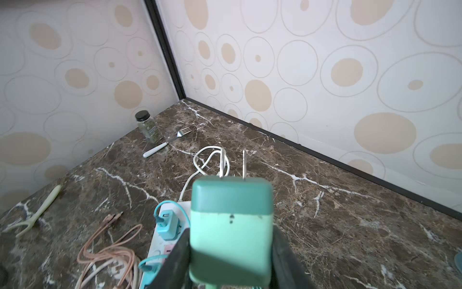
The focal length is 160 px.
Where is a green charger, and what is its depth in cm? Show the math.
Position in the image: (231, 202)
Edges: (190, 217), (272, 220)
Apparent span = √((272 − 190)² + (220 − 217)²) = 82 px
True span ≈ 4.0 cm
Depth = focal length × true span ÷ apparent span = 160 × 4.0 ÷ 82 = 7.8 cm
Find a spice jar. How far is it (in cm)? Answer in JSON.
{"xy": [146, 124], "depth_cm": 53.1}
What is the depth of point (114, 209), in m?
0.42
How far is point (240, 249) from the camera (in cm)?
7.6
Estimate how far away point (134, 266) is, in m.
0.32
